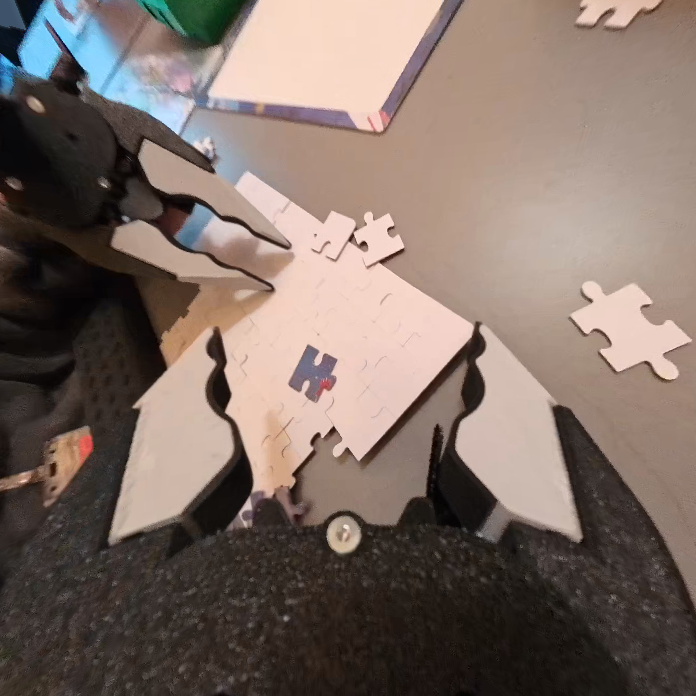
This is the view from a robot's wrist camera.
Distance, the surface at (28, 185) to the surface at (116, 112)? Around 64 mm.
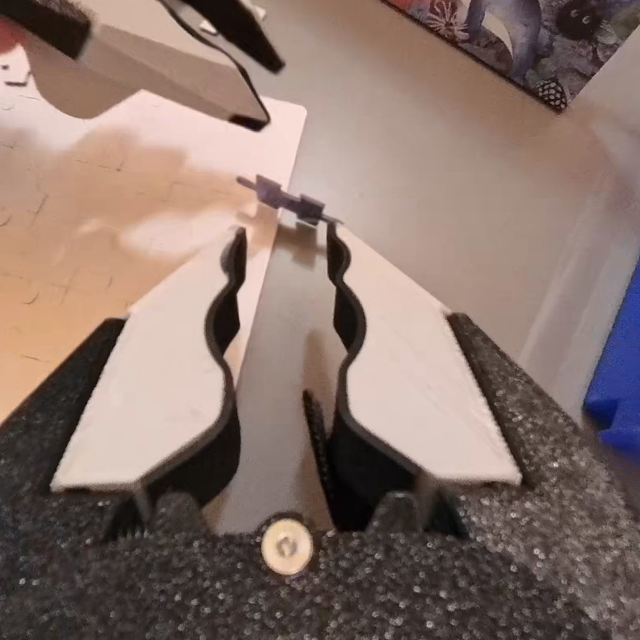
Distance, the surface at (495, 331) to the surface at (111, 632)? Around 182 mm.
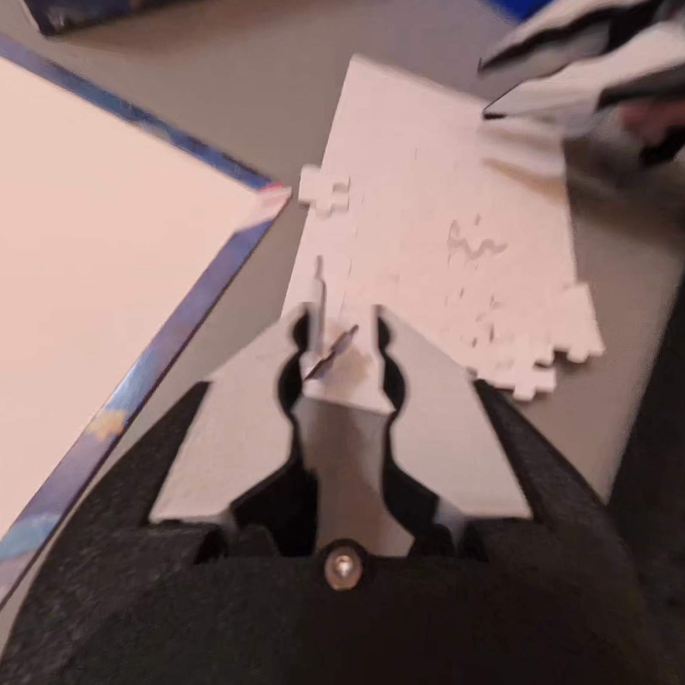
Distance, the surface at (246, 376) to the surface at (1, 611)? Around 138 mm.
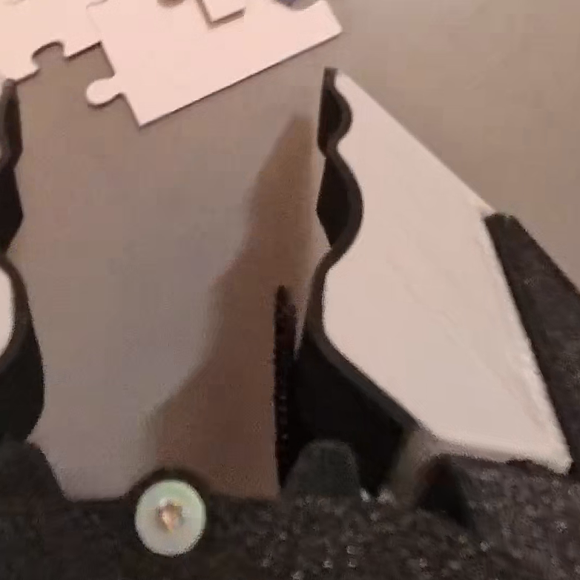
Distance, the surface at (111, 317) to the surface at (508, 544)? Around 126 mm.
